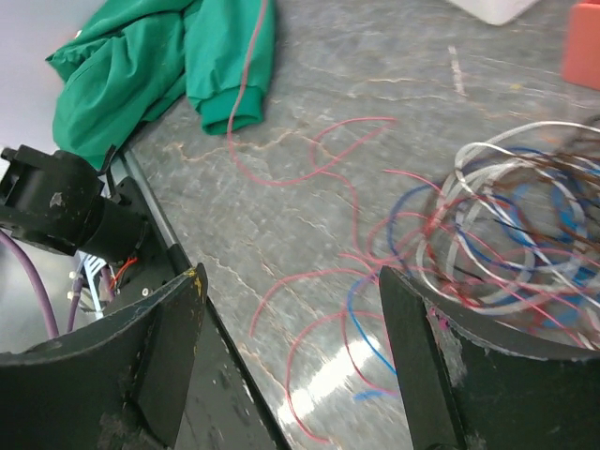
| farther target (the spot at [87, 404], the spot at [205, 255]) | the spot at [205, 255] |
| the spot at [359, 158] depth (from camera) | 33.9 cm |
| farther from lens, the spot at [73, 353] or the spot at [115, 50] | the spot at [115, 50] |
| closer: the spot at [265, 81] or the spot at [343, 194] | the spot at [343, 194] |
